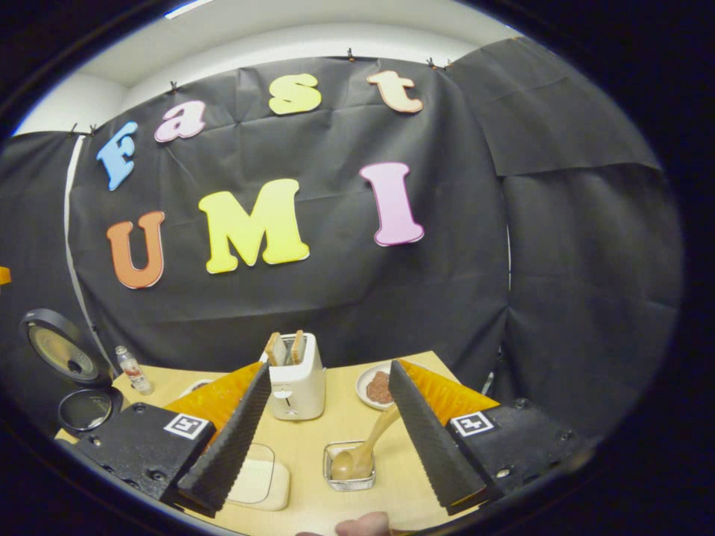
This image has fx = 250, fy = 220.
[request] distance from camera to the wooden table @ column 307, row 440? It may not be in the frame, in which case answer none.
[reply] Roughly 361 mm
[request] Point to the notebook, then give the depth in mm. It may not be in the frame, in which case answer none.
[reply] none
[request] Where in the image do you see the small bottle, and how far from the camera (in mm)? It may not be in the frame, in which case answer none.
[reply] column 133, row 370, 392 mm
[request] Locate a white toaster with one point. It may not be in the frame, in which case answer none.
[reply] column 294, row 376
[request] Can the camera see the wooden spoon right now? Reply YES or NO.
[reply] YES
